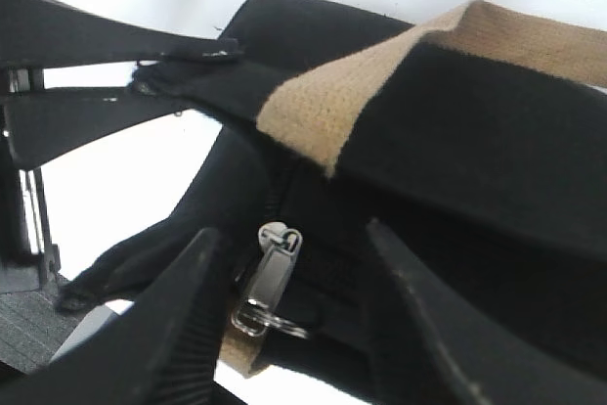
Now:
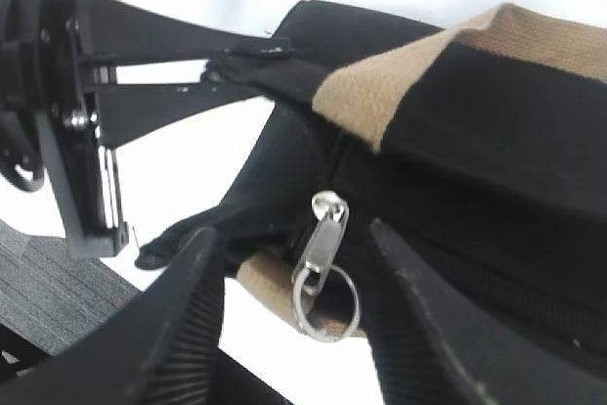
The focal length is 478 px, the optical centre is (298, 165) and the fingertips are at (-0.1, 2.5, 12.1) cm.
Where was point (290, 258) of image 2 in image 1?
[237, 292]
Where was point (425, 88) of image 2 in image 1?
[386, 101]
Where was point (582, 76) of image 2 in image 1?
[552, 77]
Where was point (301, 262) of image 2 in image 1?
[244, 299]
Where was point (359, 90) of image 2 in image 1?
[310, 106]
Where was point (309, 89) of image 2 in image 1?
[253, 105]
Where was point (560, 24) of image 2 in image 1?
[531, 21]
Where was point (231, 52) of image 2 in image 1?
[167, 56]
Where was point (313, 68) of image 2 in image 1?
[263, 75]
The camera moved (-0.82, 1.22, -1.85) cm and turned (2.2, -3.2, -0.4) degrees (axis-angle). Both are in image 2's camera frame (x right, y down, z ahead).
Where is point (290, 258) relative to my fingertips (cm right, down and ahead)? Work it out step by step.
In image 1: (237, 292)
Lens distortion: small
Corrected for the turn = (237, 292) rotated by (-2.2, 3.2, 0.4) degrees = (262, 311)
Parallax in y = 311 − 258 = 53 px
Pixels from centre = 311 − 165 = 146 px
Depth = (focal length × move down − pixels from centre × move ahead) / parallax = (478 × 1.22 − 146 × (-1.85)) / 53 = (583.16 − (-270.1)) / 53 = 853.26 / 53 = 16.1 cm
Right of the camera = (x − centre x) × depth / focal length = (290 − 298) × 16.1 / 478 = -0.3 cm
Down from the camera = (y − centre y) × depth / focal length = (258 − 165) × 16.1 / 478 = 3.1 cm
From the fingertips = (right, down, depth) − fingertips = (-0.3, 3.1, 16.1) − (-0.1, 2.5, 12.1) = (-0.2, 0.6, 4.0) cm
Between the fingers? no
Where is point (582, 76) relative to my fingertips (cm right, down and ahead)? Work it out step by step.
In image 1: (552, 77)
Lens distortion: small
Corrected for the turn = (552, 77) rotated by (-2.2, 3.2, 0.4) degrees = (586, 95)
Parallax in y = 95 − 76 = 19 px
Pixels from centre = 95 − 165 = -70 px
Depth = (focal length × move down − pixels from centre × move ahead) / parallax = (478 × 1.22 − (-70) × (-1.85)) / 19 = (583.16 − 129.5) / 19 = 453.66 / 19 = 23.9 cm
Right of the camera ≈ 14.0 cm
Down from the camera ≈ -4.4 cm
From the fingertips = (right, down, depth) − fingertips = (14.0, -4.4, 23.9) − (-0.1, 2.5, 12.1) = (14.1, -6.9, 11.8) cm
Between the fingers? no
